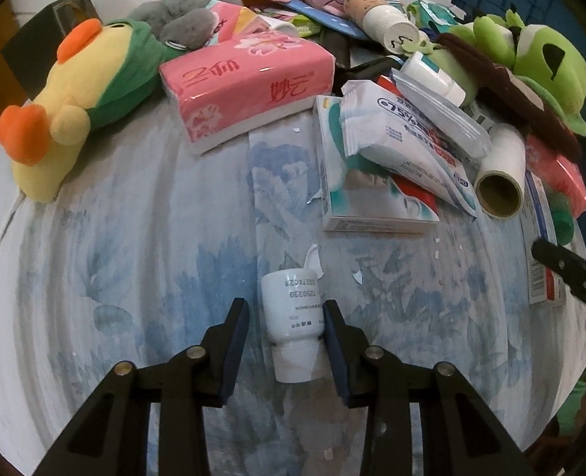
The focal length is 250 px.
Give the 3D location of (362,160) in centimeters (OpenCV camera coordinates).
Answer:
(4.2, -4.6, 13.8)

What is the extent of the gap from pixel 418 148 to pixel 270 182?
0.091m

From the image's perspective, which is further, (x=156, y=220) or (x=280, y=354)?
(x=156, y=220)

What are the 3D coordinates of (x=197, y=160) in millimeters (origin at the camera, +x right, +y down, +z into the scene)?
(-66, -54, 157)

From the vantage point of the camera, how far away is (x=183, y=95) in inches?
4.59

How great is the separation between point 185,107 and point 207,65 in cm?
4.1

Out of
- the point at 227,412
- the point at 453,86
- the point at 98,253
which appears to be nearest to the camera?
the point at 227,412

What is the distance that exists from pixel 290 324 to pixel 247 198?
8.0 centimetres

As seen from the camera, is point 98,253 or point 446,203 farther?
point 446,203

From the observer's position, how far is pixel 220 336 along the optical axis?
86 millimetres

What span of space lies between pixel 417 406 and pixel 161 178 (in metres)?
0.219

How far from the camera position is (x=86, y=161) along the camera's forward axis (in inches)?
6.18

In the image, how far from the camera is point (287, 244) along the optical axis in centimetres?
13.8

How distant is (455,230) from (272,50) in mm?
180

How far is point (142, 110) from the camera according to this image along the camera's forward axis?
0.179 meters

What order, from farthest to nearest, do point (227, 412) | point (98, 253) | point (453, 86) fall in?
point (453, 86), point (98, 253), point (227, 412)

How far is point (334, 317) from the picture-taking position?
0.102 m

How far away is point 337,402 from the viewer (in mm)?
107

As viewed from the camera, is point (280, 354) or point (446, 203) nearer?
point (280, 354)

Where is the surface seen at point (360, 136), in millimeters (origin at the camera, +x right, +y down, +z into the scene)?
(34, -51, 112)

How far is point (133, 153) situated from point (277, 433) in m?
0.217

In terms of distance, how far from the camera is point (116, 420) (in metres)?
0.038

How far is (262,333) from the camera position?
12.0 centimetres
